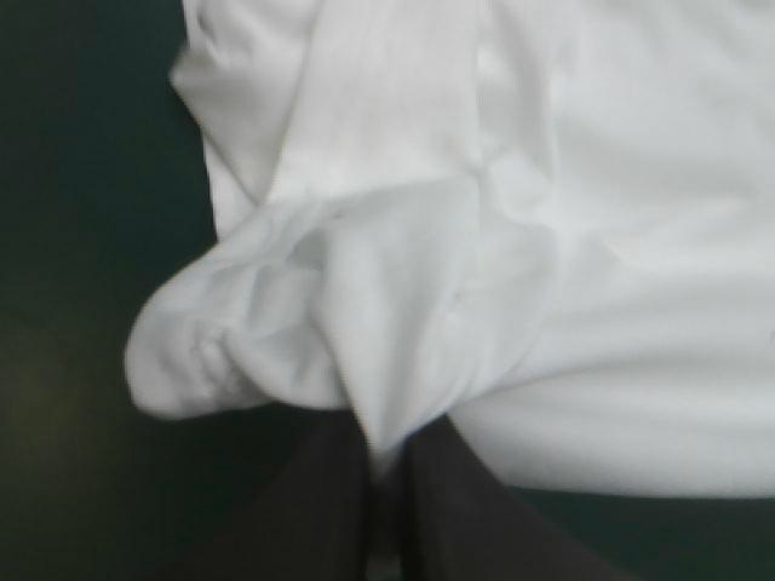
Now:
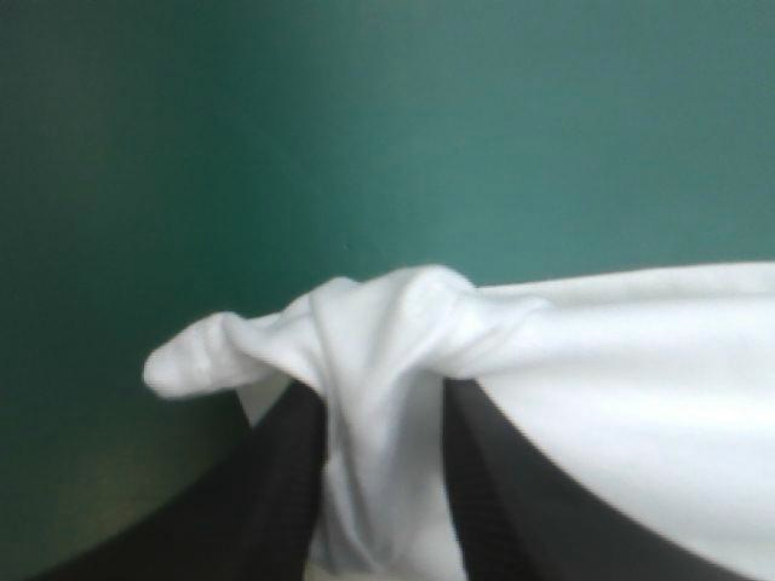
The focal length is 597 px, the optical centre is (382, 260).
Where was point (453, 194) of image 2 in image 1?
out of view
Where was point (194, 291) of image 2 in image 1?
out of view
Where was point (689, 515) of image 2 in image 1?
out of view
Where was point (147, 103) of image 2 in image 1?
out of view
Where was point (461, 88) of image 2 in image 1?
out of view
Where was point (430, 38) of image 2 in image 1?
out of view
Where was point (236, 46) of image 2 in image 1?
out of view
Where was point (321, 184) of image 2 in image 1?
out of view
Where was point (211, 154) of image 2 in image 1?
out of view
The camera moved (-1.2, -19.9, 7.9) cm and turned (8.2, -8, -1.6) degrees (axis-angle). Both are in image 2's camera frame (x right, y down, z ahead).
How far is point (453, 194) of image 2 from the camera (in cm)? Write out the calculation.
Same point in image 1: out of view, so can't triangulate
Estimated depth ≈ 17.8 cm
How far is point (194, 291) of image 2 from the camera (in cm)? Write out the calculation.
Same point in image 1: out of view, so can't triangulate
Estimated depth ≈ 17.5 cm
